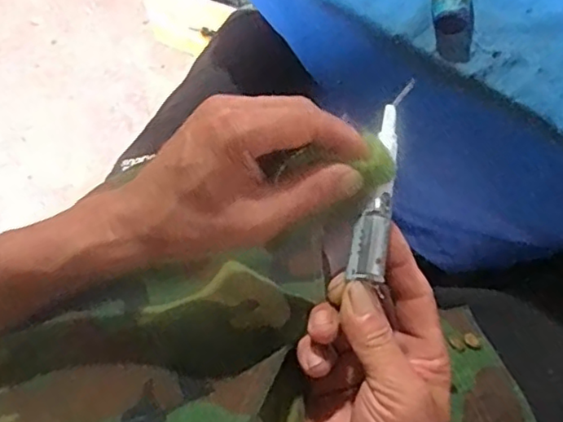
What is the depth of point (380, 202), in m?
0.339
